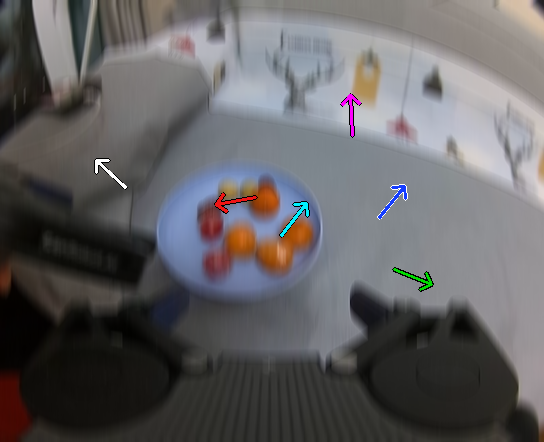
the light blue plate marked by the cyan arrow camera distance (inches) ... 12.8
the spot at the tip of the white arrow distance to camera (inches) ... 10.0
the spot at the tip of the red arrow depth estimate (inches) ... 12.5
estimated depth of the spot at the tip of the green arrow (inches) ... 10.6
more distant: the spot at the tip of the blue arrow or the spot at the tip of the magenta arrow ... spot at the tip of the magenta arrow
